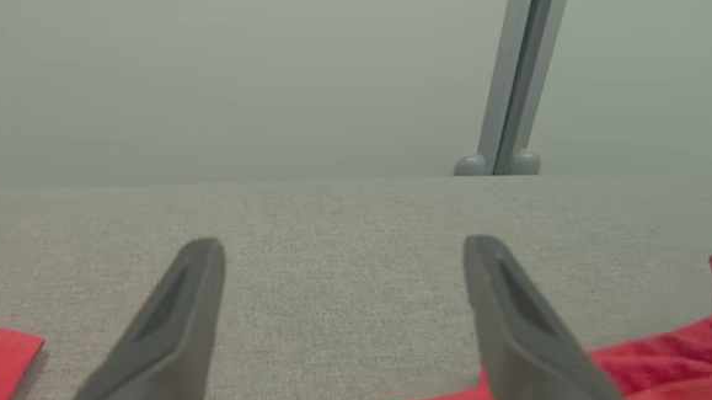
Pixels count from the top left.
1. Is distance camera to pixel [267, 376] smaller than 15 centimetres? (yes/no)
No
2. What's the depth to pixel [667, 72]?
About 74.5 centimetres
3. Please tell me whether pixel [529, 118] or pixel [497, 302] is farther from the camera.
Pixel [529, 118]
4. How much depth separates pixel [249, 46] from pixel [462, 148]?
About 11.6 centimetres
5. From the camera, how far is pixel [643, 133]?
About 78.6 centimetres
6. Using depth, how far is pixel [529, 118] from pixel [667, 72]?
About 18.0 centimetres
